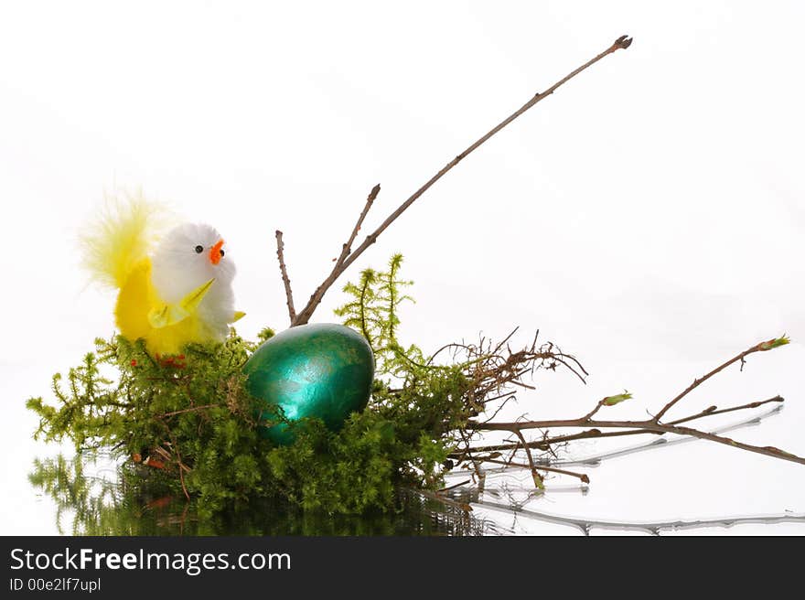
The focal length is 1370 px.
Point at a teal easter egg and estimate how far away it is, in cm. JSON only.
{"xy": [310, 376], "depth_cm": 59.6}
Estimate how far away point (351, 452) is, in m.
0.58
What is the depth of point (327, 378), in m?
0.60
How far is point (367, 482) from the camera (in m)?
0.58
